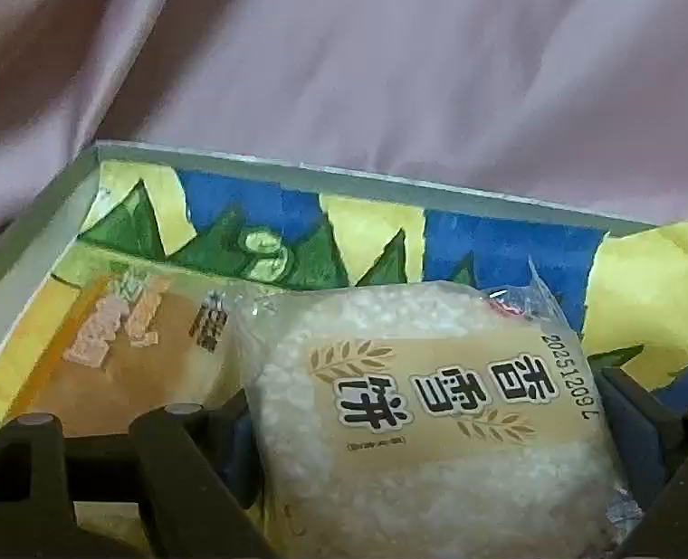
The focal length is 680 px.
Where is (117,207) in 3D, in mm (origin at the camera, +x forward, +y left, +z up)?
(321, 113, 33)

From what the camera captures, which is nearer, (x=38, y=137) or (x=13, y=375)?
(x=13, y=375)

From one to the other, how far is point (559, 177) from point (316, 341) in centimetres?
33.0

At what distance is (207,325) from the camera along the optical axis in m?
0.19

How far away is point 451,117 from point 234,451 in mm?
317

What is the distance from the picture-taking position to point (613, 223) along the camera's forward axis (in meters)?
0.33

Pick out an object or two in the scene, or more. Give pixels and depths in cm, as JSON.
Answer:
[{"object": "bumpy rice cake", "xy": [431, 427], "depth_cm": 11.6}]

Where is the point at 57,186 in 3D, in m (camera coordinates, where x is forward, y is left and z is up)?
(0.287, 0.131, 0.039)

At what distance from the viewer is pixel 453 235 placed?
0.33 m

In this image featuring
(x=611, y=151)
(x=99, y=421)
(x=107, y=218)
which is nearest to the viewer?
(x=99, y=421)

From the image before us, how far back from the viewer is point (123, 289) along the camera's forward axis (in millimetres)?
190

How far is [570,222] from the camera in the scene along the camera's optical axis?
33.3cm

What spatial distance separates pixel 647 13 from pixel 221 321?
0.30m

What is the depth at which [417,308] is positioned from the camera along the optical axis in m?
0.14

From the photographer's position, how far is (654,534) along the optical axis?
2.53 inches

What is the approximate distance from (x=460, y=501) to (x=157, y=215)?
0.25 m

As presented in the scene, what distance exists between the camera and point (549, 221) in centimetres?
33.3

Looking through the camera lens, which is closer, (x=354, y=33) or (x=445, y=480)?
(x=445, y=480)
